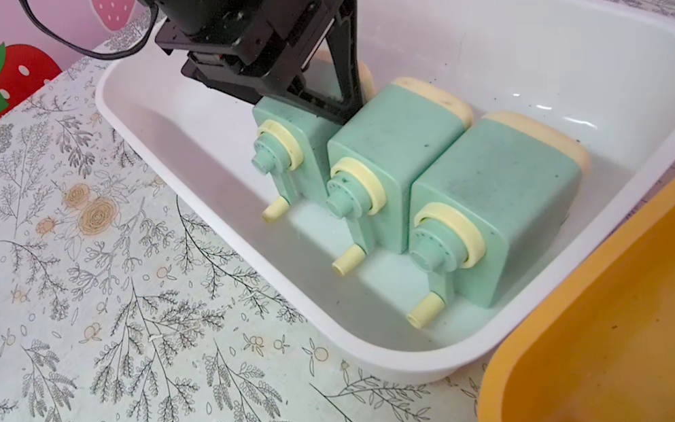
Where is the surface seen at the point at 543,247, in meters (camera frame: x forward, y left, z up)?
(0.280, -0.100, -0.018)

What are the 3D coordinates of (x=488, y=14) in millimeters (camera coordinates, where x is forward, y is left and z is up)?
(372, -97, 128)

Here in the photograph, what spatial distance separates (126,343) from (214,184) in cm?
14.1

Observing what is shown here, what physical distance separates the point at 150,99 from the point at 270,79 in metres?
0.22

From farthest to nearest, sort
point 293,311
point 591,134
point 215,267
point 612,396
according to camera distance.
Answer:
1. point 591,134
2. point 215,267
3. point 293,311
4. point 612,396

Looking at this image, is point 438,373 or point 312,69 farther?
point 312,69

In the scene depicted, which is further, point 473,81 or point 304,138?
point 473,81

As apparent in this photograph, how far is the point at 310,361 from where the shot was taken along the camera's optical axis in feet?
0.94

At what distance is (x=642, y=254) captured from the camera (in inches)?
10.15

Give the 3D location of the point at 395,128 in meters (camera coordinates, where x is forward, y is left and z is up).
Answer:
(0.275, -0.028, 0.042)

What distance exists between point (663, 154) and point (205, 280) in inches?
10.04

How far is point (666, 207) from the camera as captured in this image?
24.2 centimetres

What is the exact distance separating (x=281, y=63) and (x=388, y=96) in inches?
2.82

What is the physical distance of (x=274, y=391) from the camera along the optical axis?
27.7 centimetres

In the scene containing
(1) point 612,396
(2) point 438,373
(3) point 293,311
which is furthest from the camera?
(3) point 293,311

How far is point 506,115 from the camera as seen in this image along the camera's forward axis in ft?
0.89

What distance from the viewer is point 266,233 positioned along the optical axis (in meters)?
0.34

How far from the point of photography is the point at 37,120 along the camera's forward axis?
458 millimetres

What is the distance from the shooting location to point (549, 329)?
0.22 metres

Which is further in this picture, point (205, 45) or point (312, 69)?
point (312, 69)

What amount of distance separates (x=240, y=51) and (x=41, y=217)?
0.926ft

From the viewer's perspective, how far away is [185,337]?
0.30m

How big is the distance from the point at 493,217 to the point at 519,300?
0.04 m
